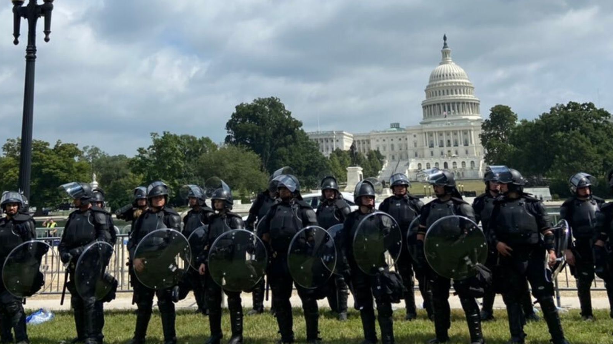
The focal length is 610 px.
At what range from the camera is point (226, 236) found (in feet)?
24.3

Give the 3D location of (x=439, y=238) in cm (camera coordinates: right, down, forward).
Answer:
(155, 78, 712)

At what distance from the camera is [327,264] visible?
295 inches

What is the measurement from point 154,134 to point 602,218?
182 ft

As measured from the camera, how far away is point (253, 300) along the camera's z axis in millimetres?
10240

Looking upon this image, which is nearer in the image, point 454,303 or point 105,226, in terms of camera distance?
point 105,226

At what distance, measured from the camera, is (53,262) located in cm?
1326

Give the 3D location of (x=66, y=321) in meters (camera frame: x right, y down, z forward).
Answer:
(-3.86, 2.40, 9.66)

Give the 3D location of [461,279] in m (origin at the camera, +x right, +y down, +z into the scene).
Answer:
(1.81, 1.26, 7.14)

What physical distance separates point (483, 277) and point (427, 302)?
2.23m

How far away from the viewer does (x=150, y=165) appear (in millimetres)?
58593

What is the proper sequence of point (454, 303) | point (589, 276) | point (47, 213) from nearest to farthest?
point (589, 276), point (454, 303), point (47, 213)

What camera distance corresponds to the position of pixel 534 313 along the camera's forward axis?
8.94 metres

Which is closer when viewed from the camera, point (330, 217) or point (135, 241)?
point (135, 241)

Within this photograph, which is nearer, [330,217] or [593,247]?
[593,247]

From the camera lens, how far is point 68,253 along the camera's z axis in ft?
25.5

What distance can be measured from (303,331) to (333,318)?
1.00 metres

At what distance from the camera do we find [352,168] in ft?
211

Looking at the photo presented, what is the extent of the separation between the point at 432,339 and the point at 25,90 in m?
7.97

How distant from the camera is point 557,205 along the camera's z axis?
46.9 meters

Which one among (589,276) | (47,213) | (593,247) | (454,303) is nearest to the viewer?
(593,247)

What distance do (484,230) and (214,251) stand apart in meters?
3.59

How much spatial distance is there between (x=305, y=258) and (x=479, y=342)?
2.26 metres
